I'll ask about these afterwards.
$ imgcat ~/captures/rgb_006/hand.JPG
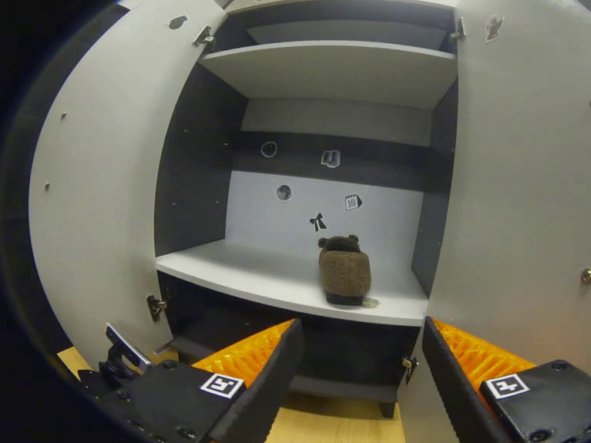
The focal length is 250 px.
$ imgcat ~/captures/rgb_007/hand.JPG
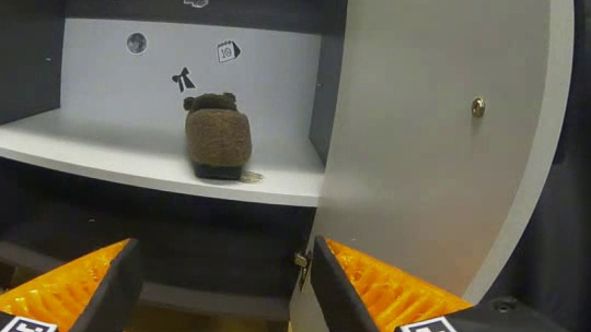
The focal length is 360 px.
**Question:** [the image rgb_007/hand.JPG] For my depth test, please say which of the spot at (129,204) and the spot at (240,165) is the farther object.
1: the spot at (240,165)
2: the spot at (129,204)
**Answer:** 2

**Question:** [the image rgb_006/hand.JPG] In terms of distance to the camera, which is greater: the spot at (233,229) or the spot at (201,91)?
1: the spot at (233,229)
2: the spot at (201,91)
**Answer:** 1

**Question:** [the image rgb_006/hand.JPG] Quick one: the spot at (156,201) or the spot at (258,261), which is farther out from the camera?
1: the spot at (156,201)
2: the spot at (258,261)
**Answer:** 2

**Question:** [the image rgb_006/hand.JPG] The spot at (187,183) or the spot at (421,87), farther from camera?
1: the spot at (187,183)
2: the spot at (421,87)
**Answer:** 1

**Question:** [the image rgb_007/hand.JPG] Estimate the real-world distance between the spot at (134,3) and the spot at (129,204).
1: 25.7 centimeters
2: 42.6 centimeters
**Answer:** 2

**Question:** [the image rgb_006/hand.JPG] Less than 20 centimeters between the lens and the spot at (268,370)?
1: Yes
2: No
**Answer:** 1

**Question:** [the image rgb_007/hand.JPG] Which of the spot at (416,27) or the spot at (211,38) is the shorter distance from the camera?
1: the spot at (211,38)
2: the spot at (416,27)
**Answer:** 2

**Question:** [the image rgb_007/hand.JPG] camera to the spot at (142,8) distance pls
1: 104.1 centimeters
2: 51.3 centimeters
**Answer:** 2

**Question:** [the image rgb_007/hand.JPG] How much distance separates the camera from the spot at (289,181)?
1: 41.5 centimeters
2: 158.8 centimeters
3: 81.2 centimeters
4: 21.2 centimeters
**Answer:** 1

